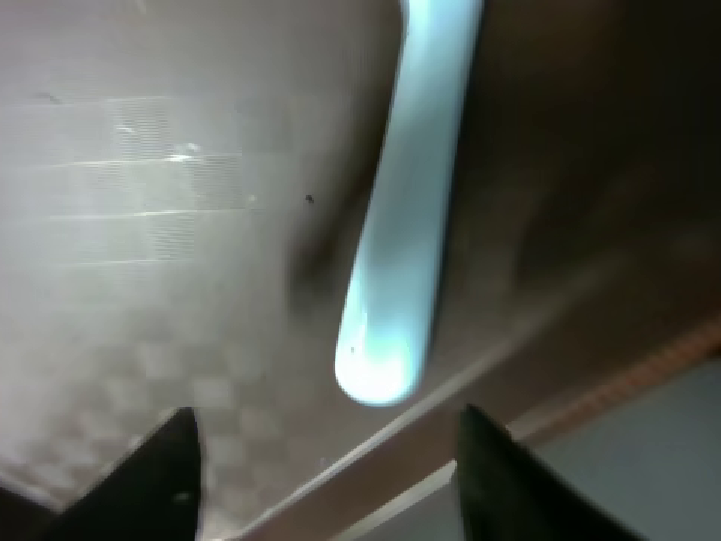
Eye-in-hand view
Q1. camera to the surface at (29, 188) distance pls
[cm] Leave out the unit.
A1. 11

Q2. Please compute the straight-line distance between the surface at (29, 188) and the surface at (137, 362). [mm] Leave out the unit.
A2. 53

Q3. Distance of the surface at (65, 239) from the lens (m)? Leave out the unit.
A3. 0.11

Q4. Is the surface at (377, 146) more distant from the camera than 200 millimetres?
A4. no

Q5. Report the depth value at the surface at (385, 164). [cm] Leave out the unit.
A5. 10

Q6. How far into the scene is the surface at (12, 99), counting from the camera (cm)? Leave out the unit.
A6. 10

